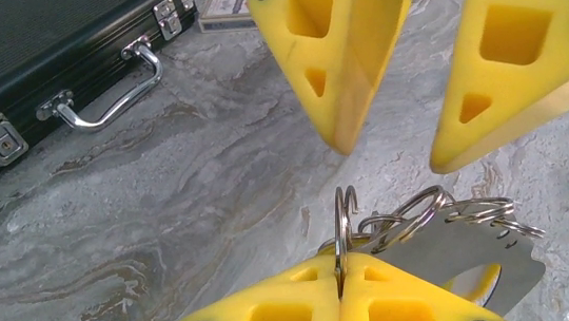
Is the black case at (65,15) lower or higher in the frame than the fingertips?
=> higher
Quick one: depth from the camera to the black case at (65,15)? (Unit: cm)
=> 39.3 cm
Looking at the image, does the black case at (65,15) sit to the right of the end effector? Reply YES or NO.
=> NO
